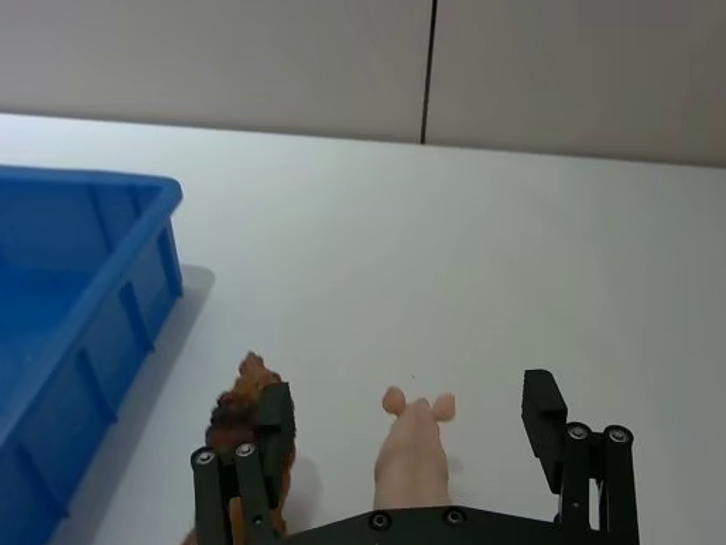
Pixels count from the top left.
Along the camera's viewing axis, the table near (606, 266) is 38 centimeters out.
In this image, the surface at (600, 393) is behind the lion near (237, 407) by roughly 9 centimeters.
The distance between the lens and the surface at (358, 257) is 39 centimeters.
From the viewpoint of this photo, the surface at (667, 10) is 43 centimeters away.
From the table near (606, 266) to the lion near (237, 407) it is 29 centimeters.
The straight-line distance between the surface at (600, 393) and the surface at (358, 257) is 18 centimeters.
The estimated depth of the surface at (569, 91) from the camera is 48 centimeters.
